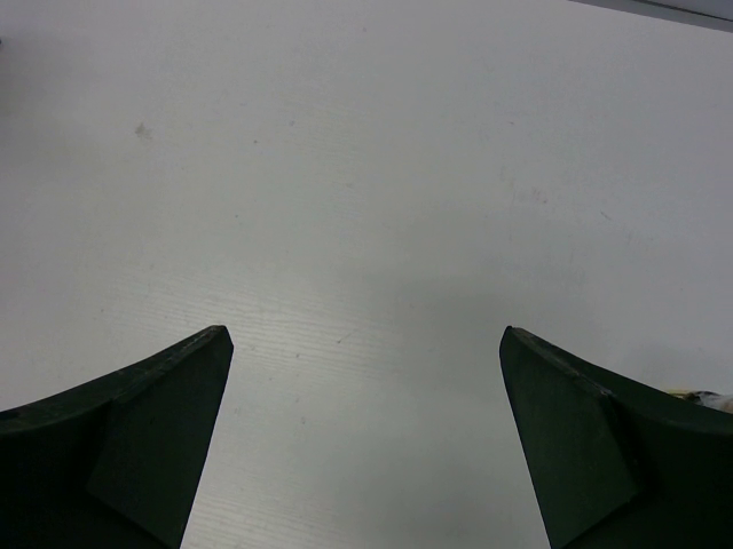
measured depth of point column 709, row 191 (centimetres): 41.3
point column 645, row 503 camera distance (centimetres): 7.1
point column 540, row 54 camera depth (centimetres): 45.1
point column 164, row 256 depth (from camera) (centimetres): 38.7
